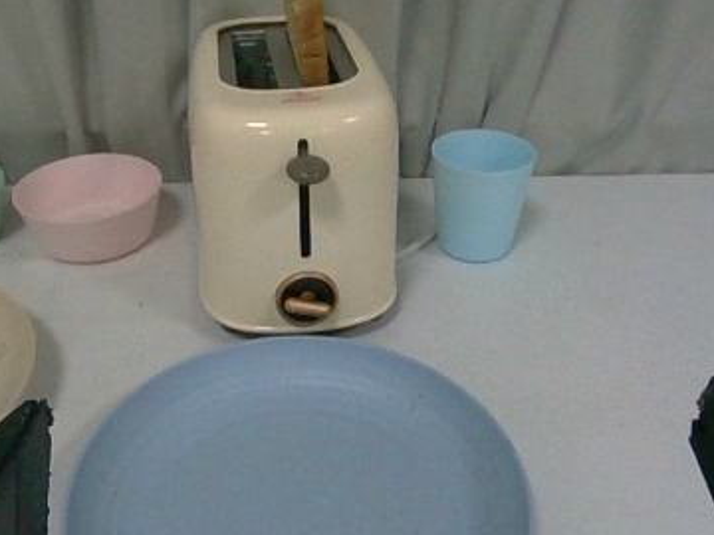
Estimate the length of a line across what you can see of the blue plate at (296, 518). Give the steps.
Actual span ≈ 22.0 cm
Edge pixels: (66, 516), (530, 516)
Apparent span = 530 − 66 = 464 px
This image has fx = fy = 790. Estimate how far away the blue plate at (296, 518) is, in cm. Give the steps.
Depth = focal length × actual span / apparent span = 790 × 22.0 / 464 = 37.5 cm
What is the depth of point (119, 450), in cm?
41.8
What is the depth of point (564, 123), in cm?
68.1
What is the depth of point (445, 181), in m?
0.579
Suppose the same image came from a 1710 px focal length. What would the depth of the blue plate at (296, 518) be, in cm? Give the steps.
Depth = focal length × actual span / apparent span = 1710 × 22.0 / 464 = 81.1 cm
